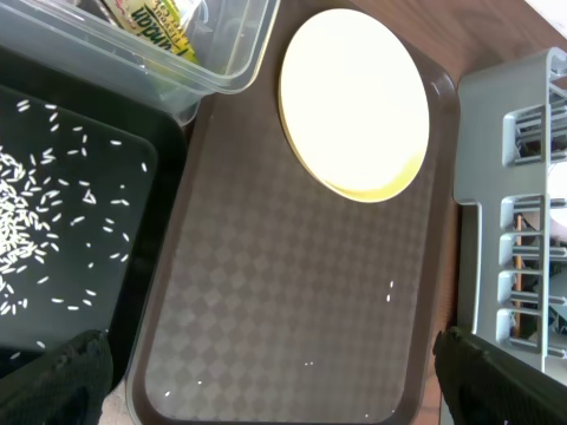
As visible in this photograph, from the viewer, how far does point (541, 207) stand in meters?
0.389

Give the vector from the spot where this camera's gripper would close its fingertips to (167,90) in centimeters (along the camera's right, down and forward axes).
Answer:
(-7.0, -11.1, 14.4)

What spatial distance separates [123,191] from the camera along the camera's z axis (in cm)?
27.1

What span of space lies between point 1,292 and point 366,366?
313 millimetres

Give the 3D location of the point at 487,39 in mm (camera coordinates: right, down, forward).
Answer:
(277, -236, 527)

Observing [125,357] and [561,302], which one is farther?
[561,302]

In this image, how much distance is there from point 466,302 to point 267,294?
25.3 cm

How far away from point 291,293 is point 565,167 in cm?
35.8

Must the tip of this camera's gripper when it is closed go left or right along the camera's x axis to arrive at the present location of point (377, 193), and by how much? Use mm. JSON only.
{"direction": "right", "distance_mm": 97}

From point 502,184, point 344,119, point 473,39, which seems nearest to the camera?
point 344,119

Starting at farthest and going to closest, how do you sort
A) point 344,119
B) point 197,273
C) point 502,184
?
point 502,184, point 344,119, point 197,273

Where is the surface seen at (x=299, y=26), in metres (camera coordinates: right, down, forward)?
(0.015, -0.175, 0.360)

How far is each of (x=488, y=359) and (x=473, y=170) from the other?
40.8cm

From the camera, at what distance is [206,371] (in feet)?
0.967

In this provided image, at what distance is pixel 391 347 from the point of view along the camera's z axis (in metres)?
0.396

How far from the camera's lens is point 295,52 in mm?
346

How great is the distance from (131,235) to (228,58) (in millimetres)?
140

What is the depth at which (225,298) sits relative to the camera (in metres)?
0.306

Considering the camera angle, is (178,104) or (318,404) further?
(318,404)

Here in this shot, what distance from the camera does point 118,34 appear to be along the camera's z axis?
18.5 cm

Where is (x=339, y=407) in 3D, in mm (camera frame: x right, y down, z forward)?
(52, 184, 359)

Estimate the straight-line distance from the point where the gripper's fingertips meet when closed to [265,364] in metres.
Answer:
0.245

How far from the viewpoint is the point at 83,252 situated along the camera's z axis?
0.255 metres

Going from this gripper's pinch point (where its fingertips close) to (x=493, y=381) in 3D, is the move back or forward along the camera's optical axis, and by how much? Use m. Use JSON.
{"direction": "back", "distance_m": 0.024}

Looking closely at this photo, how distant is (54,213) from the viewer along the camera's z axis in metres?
0.248

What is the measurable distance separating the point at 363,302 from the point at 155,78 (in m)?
0.277

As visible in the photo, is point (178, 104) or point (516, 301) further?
point (516, 301)
